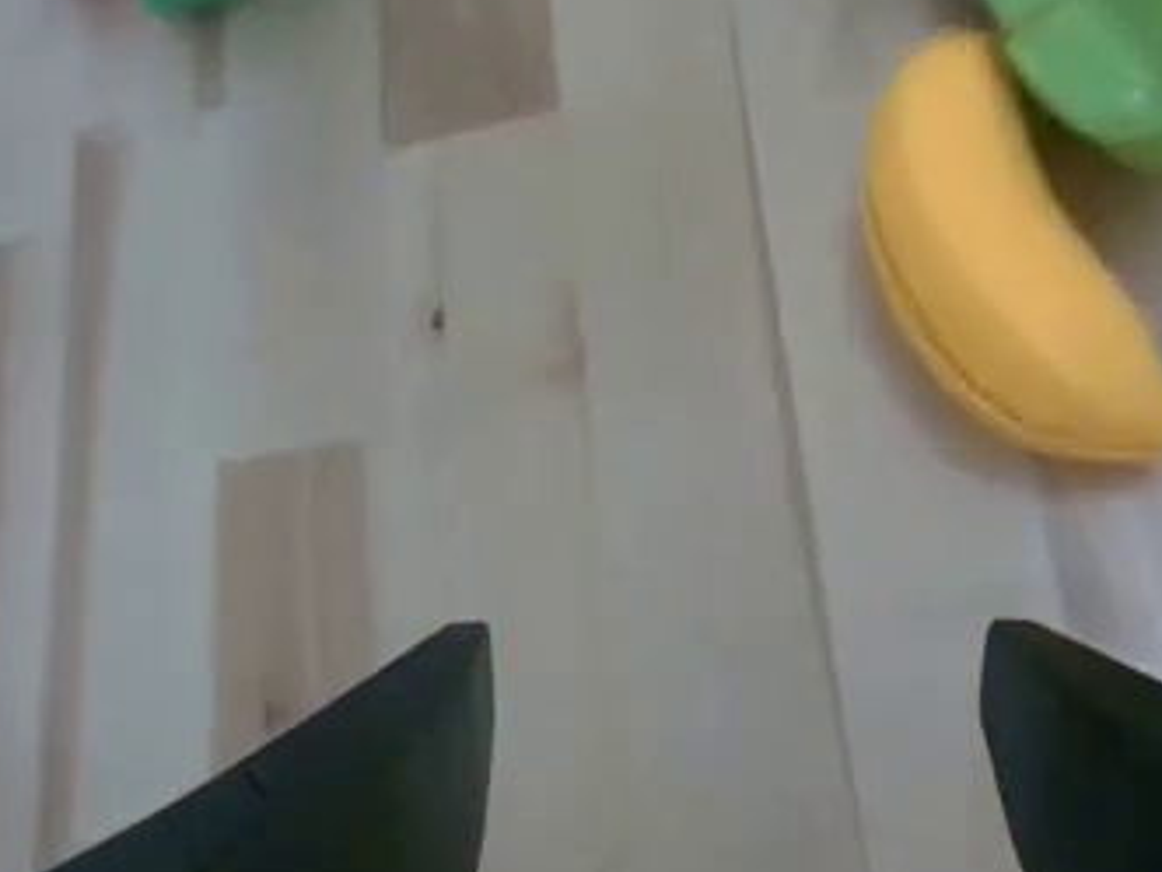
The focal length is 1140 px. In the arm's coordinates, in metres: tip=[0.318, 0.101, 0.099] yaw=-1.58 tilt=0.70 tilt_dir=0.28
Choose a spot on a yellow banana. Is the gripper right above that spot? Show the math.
Yellow banana: pixel (1016, 253)
Where the gripper would land: (832, 747)
Gap right in the picture ≈ 0.038 m
Gap up in the picture ≈ 0.083 m
Picture right, in the arm's axes = (cos(yaw), sin(yaw)) = (cos(-1.58), sin(-1.58)) = (-0.009, -1.000)
Picture up, in the arm's axes = (-sin(yaw), cos(yaw)) = (1.000, -0.009)
Move = gap right × picture right + gap up × picture up = 0.038 × (-0.009, -1.000) + 0.083 × (1.000, -0.009) = (0.083, -0.039) m
Goal = tip + move = (0.318, 0.101) + (0.083, -0.039) = (0.401, 0.062) m
Distance to move = √(0.083² + (-0.039)²) = 0.092 m
Lined up (within 0.02 m)? 0.092 ≥ 0.02, so no
